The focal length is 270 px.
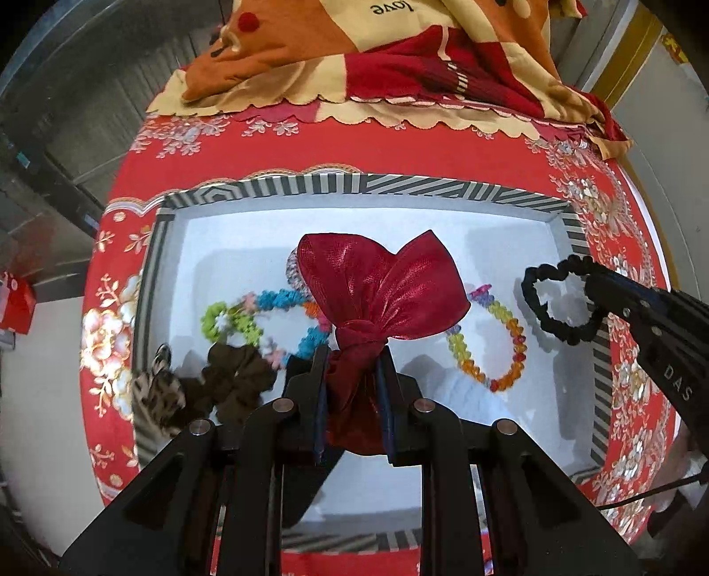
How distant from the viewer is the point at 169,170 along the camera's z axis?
208mm

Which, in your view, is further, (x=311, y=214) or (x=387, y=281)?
(x=311, y=214)

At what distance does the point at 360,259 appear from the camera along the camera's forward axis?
0.392ft

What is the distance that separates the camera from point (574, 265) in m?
0.130

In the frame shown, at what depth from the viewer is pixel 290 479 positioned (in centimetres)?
11.1

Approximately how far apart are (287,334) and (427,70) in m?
0.306

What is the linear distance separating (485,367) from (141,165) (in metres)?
0.367

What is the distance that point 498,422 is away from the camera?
0.212ft

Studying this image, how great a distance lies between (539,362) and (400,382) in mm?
147

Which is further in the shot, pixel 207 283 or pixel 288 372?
pixel 207 283

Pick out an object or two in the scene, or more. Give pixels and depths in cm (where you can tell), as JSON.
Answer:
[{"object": "rainbow bead bracelet", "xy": [487, 341]}, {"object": "shiny red bow", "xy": [377, 288], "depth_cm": 11.6}, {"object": "blue-green bead string", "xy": [265, 314]}, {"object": "white tray", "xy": [364, 184], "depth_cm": 16.9}, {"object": "leopard bow", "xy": [160, 394], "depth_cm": 10.5}, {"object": "brown scrunchie", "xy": [234, 380], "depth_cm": 14.0}]

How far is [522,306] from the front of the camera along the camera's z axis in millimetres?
176

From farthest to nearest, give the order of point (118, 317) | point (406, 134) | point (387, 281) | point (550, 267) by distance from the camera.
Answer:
1. point (406, 134)
2. point (118, 317)
3. point (550, 267)
4. point (387, 281)

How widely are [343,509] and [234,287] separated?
166mm

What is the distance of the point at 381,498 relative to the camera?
13.7cm

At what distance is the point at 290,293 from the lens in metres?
0.165

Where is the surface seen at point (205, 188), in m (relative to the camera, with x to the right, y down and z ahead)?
(-0.099, -0.069, 0.158)

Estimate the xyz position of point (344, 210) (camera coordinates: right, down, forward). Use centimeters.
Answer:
(-0.4, -5.7, 19.1)
